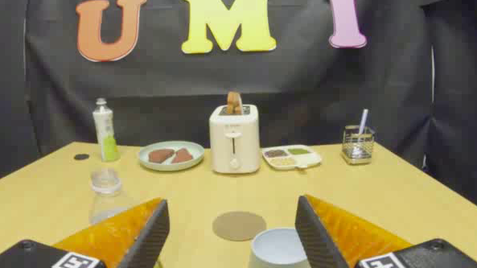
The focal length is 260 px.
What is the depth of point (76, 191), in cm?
47.5
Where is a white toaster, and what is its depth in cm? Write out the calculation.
Position in the image: (234, 138)
Edges: (210, 140), (258, 138)
Apparent size = √((258 − 210)² + (140 − 138)²) = 48 px
Real size ≈ 12.0 cm
Depth = focal length × real size / apparent size = 260 × 12.0 / 48 = 65.0 cm
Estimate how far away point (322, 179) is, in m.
0.572
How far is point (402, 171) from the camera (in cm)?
54.4
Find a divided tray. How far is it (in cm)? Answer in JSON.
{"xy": [292, 157], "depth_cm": 70.6}
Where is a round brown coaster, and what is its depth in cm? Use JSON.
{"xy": [238, 225], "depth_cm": 39.6}
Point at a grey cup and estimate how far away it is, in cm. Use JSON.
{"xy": [277, 258], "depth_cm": 21.4}
